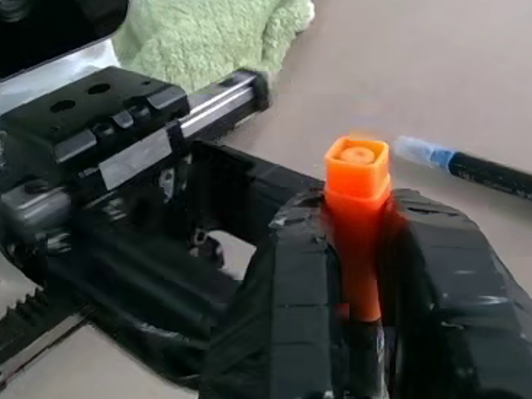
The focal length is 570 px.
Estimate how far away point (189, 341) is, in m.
0.099
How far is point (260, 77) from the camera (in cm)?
16.8
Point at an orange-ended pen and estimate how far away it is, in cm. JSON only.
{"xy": [355, 163], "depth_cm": 8.7}
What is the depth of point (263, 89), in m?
0.168
